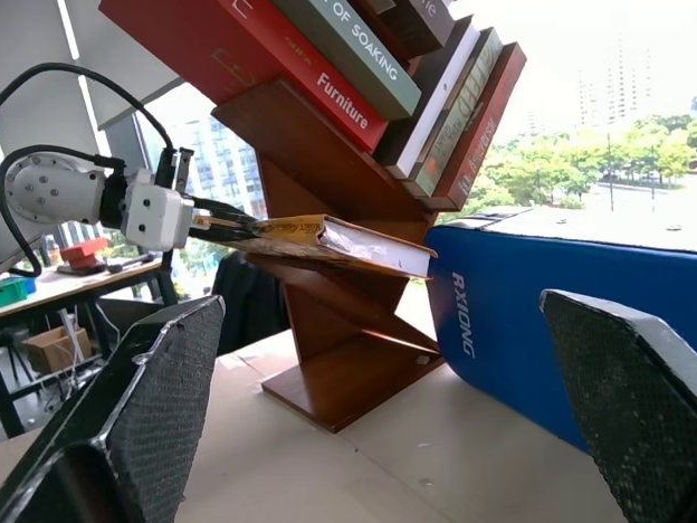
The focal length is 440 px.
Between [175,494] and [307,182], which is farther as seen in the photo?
[307,182]

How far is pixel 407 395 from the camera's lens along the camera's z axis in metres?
0.47

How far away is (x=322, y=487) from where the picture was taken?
1.190 feet

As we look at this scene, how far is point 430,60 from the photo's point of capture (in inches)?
16.98

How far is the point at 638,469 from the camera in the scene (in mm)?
69

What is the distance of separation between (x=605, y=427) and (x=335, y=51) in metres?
0.34

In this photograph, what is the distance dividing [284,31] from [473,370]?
355 mm

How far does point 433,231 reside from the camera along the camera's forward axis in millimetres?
419

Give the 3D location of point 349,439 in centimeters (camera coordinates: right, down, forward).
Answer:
(0.0, 16.9, 41.8)

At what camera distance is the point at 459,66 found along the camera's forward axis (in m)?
0.43

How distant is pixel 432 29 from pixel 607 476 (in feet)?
1.31

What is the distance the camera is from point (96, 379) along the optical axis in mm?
63

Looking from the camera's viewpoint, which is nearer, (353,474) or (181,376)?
(181,376)

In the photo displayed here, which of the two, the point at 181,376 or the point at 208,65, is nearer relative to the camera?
the point at 181,376

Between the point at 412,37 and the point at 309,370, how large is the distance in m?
0.39

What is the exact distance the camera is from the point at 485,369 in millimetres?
427

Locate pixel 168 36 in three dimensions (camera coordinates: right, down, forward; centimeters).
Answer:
(-15.1, -18.9, 36.1)
